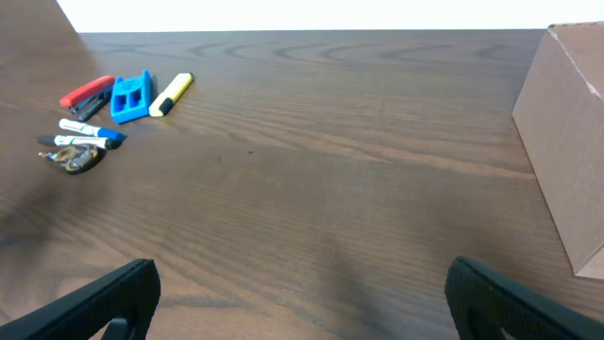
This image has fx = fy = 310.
Operator question: is the box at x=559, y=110 to the gripper's left in this view?
No
In the approach direction, what's the distance between the fingertips and the box, in centimeters? Just the number.
16.8
